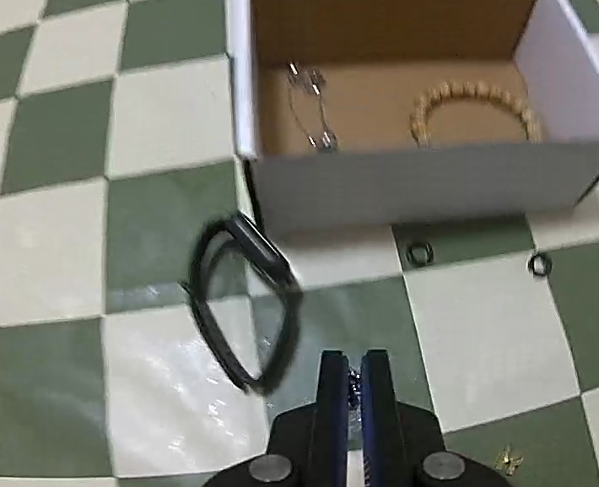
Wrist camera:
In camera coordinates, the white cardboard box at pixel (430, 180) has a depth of 8.9 inches.
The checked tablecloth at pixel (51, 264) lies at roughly 10.3 inches from the camera.
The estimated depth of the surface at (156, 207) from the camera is 10.8 inches.
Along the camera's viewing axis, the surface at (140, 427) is 8.9 inches out.
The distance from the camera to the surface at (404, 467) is 2.9 inches.
